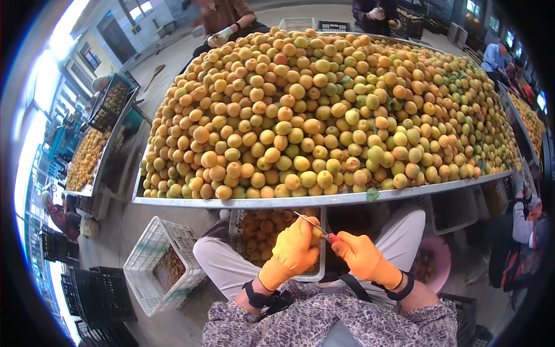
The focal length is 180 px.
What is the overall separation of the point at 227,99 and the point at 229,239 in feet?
1.638

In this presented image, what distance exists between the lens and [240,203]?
46.8 centimetres

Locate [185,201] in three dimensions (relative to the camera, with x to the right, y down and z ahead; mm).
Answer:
(-315, 91, 493)

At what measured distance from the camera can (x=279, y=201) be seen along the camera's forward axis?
45.4 centimetres

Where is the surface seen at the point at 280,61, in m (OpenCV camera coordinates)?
(-0.013, -0.358, 0.489)

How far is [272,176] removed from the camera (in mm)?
510

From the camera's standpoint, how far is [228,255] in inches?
18.02

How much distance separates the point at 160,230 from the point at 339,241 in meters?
0.888

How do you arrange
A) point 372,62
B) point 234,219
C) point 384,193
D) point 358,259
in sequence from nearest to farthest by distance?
point 358,259, point 384,193, point 372,62, point 234,219

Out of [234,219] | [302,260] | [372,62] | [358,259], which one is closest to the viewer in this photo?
[358,259]

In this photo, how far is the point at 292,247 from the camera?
288 mm

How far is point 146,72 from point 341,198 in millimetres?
3370

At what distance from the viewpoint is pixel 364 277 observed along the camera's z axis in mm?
245

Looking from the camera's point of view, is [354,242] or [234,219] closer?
[354,242]

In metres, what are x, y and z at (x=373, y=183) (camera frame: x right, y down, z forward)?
(0.262, 0.030, 0.476)

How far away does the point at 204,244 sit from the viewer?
46.1 cm

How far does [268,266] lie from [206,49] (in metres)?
1.328

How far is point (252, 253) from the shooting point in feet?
1.988

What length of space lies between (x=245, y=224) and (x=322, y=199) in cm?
36.6

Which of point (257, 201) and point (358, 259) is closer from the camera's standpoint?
point (358, 259)

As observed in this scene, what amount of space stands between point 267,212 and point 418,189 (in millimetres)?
566

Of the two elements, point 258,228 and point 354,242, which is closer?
point 354,242

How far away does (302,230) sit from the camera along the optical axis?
11.77 inches
